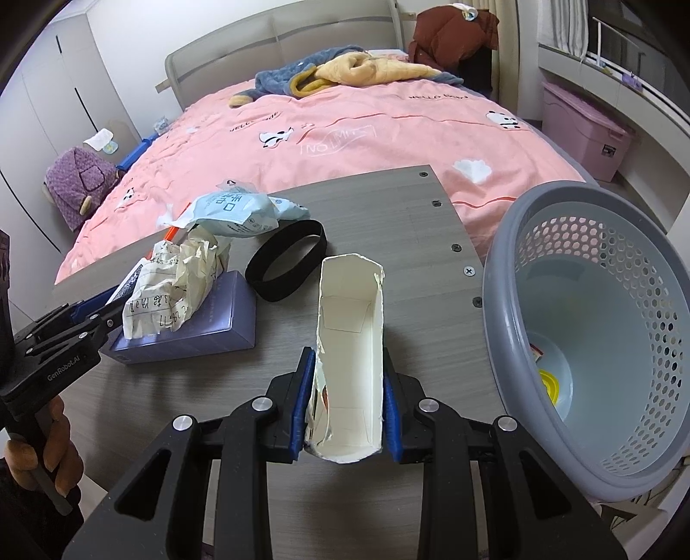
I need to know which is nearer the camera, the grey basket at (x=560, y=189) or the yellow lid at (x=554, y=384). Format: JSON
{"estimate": "grey basket"}
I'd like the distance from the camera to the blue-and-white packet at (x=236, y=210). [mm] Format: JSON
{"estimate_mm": 142}
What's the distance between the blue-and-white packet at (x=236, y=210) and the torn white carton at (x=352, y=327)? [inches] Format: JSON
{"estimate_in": 3.9}
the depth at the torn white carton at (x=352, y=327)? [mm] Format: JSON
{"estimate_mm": 103}
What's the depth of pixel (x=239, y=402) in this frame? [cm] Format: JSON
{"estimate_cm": 14.5}
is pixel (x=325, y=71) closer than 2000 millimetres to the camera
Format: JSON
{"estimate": true}
